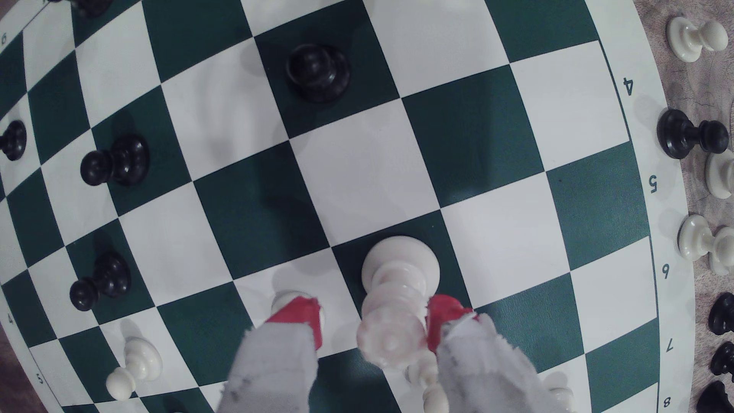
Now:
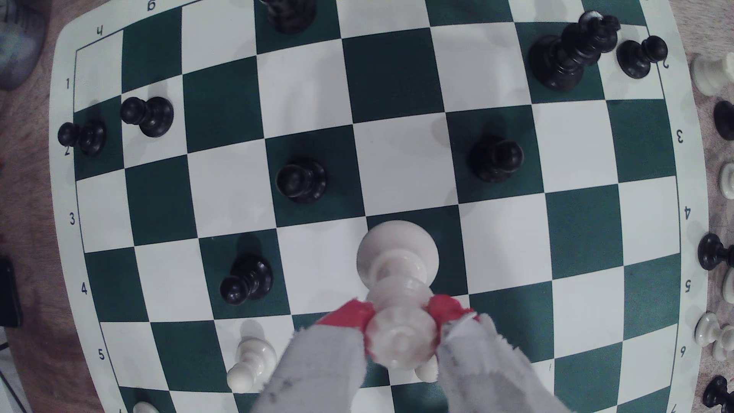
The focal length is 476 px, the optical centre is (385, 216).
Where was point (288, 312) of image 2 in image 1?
[152, 305]
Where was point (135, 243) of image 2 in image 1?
[28, 264]
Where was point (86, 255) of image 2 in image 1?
[3, 286]
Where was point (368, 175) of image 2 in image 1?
[184, 134]
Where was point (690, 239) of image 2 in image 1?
[642, 121]
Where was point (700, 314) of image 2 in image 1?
[680, 219]
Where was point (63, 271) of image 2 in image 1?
out of view
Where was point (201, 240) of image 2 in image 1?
[67, 247]
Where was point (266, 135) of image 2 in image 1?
[91, 124]
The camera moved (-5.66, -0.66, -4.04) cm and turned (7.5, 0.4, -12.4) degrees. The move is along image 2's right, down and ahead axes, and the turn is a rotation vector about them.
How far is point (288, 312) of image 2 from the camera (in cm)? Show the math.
In image 1: (152, 305)
Lens distortion: too large to triangulate
Estimated depth ≈ 19.3 cm
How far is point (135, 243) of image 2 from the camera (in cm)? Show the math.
In image 1: (28, 264)
Lens distortion: too large to triangulate
Estimated depth ≈ 19.3 cm
